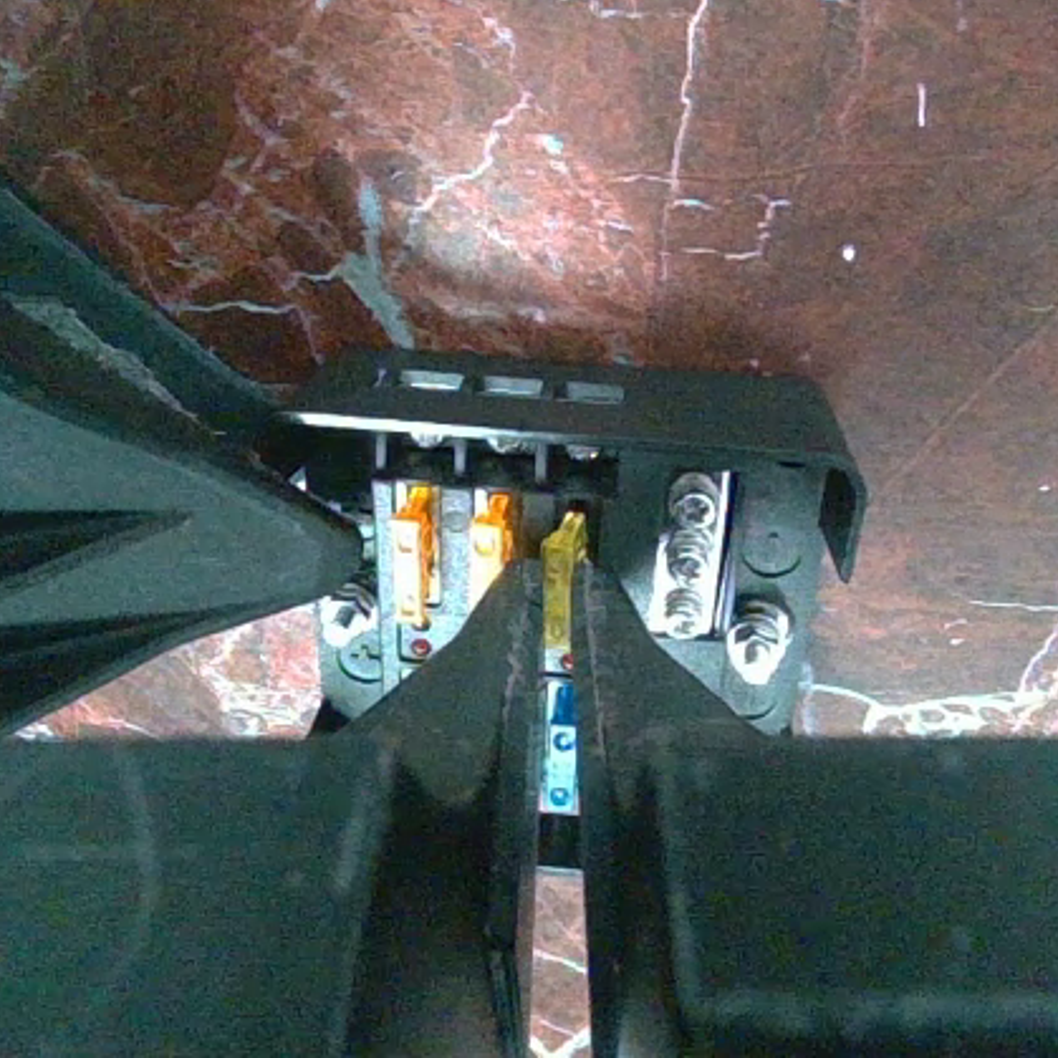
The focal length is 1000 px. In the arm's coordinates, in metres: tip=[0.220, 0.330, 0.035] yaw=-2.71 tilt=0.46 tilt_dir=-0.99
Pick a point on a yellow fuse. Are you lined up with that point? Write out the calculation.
Yellow fuse: pixel (415, 521)
Going straight down, the gripper lands at: (537, 553)
Offset right in the image ~ -0.017 m
Offset up in the image ~ 0.008 m
Image right, in the arm's axes = (cos(yaw), sin(yaw)) = (cos(-2.71), sin(-2.71)) = (-0.908, -0.418)
Image up, in the arm's axes = (-sin(yaw), cos(yaw)) = (0.418, -0.908)
Move = offset right * image right + offset up * image up = -0.017 * (-0.908, -0.418) + 0.008 * (0.418, -0.908) = (0.019, 0.000) m
Goal = tip + move = (0.220, 0.330) + (0.019, 0.000) = (0.239, 0.330) m
Distance to move = sqrt(0.019**2 + 0.000**2) = 0.019 m
Lined up (within 0.02 m)? 0.019 < 0.02, so yes
